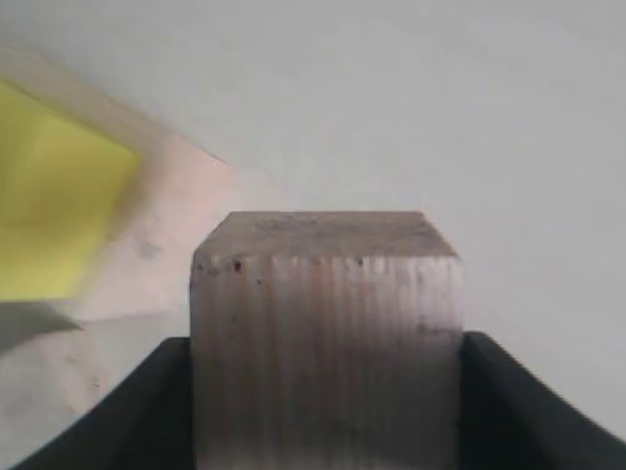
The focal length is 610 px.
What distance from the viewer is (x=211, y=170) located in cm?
27.6

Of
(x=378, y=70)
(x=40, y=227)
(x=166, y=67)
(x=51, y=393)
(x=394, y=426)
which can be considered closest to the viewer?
(x=394, y=426)

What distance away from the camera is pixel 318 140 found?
0.30 meters

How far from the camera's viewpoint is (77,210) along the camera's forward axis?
0.670ft

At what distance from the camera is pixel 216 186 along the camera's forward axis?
0.29 meters

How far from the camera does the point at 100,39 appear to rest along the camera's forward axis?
1.072 ft

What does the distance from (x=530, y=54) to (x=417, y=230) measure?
0.651 feet

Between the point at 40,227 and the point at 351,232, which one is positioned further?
the point at 40,227

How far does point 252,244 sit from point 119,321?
0.750 feet

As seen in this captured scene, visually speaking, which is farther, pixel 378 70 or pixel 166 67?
pixel 166 67

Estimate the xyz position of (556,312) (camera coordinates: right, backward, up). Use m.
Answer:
(0.109, -0.278, -0.035)

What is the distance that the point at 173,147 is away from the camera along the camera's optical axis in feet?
0.76

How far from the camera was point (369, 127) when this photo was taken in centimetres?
29.9

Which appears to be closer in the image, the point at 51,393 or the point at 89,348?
the point at 51,393

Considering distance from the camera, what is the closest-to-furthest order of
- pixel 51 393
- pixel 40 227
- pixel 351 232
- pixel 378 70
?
pixel 351 232 < pixel 40 227 < pixel 51 393 < pixel 378 70

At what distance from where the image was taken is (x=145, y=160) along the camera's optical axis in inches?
9.12

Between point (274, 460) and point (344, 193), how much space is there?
0.23 metres

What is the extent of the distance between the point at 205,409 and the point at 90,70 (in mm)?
269

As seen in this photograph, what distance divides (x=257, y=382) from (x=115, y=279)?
0.15 meters

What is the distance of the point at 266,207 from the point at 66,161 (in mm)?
130

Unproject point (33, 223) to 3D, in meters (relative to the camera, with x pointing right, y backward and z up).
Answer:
(-0.085, -0.188, 0.003)

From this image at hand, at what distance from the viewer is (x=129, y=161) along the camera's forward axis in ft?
0.72

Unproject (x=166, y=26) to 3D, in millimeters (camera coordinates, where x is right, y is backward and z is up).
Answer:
(-77, -320, 109)
